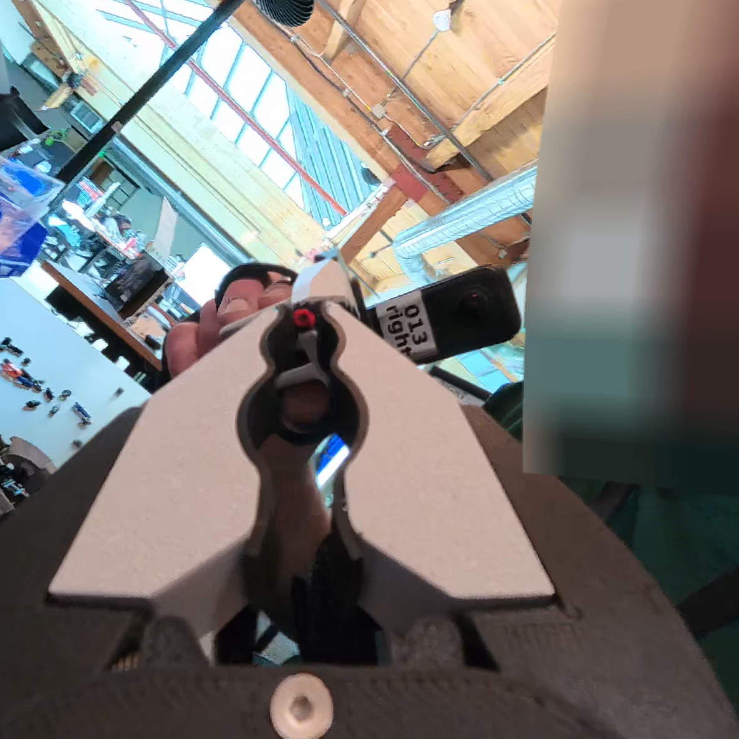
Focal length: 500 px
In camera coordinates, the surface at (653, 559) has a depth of 0.269m.
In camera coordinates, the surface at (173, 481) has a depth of 0.076m.
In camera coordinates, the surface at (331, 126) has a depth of 4.413m.
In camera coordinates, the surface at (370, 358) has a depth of 0.109m.
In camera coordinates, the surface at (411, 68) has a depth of 4.092m.
